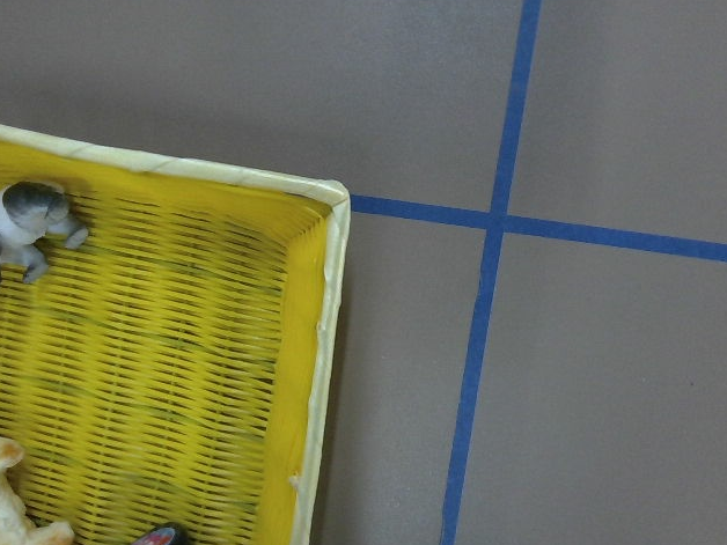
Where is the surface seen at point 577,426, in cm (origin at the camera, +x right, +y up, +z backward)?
(12.6, -9.1, -31.6)

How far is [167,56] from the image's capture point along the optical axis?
0.326m

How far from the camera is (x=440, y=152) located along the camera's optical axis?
0.315m

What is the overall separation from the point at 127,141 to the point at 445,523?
11.97 inches

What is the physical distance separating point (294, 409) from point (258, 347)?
0.052m

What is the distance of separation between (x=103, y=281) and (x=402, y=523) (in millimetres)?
233

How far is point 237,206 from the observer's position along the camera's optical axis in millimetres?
278

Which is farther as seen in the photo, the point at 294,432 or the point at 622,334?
the point at 622,334

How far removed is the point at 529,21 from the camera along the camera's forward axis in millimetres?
308

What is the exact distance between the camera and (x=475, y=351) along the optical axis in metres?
0.318

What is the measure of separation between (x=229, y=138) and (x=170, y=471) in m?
0.205

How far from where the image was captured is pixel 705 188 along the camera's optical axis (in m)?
0.304

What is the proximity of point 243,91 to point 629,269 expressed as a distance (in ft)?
0.823

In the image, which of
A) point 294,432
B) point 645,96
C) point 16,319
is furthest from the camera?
point 16,319

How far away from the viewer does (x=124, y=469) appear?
12.87 inches

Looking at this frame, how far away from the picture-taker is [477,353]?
1.042ft

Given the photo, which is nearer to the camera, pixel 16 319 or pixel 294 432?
pixel 294 432

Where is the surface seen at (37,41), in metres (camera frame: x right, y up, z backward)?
(-0.204, 0.145, -0.332)

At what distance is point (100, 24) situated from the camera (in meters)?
0.328

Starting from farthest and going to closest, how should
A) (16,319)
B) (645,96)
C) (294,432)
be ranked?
(16,319)
(645,96)
(294,432)

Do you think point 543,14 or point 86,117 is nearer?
point 543,14

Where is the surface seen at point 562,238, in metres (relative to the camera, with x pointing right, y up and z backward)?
(0.116, 0.020, -0.312)

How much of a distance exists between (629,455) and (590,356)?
0.063 m
